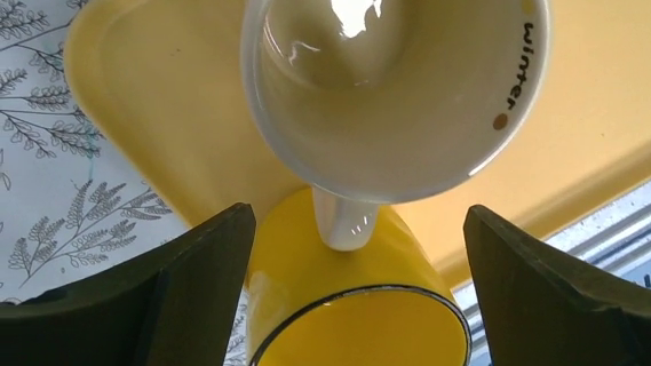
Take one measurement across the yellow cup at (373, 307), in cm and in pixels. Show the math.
Physical size ≈ 7.9 cm
Edges: (249, 307), (457, 307)
Size in the image = 457 - 249 = 208 px
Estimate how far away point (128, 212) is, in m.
0.212
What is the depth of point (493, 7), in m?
0.130
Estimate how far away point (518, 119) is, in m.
0.125
